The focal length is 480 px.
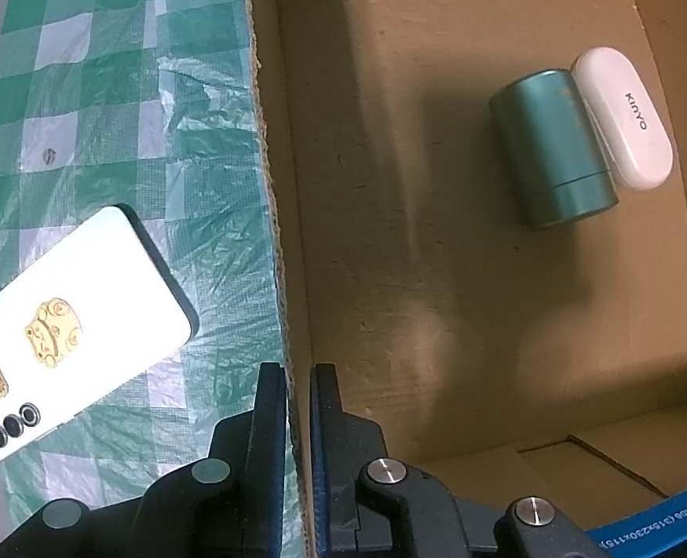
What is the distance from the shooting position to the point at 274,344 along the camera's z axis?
0.212 metres

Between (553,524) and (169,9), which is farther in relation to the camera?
(169,9)

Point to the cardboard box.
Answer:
[282, 206]

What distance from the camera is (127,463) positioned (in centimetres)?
20.7

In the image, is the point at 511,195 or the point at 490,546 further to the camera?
the point at 511,195

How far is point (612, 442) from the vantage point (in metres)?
0.198

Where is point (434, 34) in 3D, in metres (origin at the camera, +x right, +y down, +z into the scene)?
(0.048, -0.119, 0.213)

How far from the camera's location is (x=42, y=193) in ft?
0.673

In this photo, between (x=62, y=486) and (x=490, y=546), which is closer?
(x=490, y=546)

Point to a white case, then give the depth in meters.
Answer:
(626, 115), 0.191 meters

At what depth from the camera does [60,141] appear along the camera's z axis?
0.674ft

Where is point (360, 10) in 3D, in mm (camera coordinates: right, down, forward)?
(11, -132, 211)

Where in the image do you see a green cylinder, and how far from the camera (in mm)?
(553, 147), 179 mm

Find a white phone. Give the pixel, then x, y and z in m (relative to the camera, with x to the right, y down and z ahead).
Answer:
[59,347], at (-0.136, 0.035, 0.202)

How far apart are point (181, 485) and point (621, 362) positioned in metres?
0.226

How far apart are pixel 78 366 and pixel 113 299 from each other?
0.039 metres

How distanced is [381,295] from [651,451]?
14.9 cm

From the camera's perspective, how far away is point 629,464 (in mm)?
173

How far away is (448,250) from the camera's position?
0.214 m

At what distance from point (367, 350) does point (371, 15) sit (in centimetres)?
16.1

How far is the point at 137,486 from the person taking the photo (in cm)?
20.7
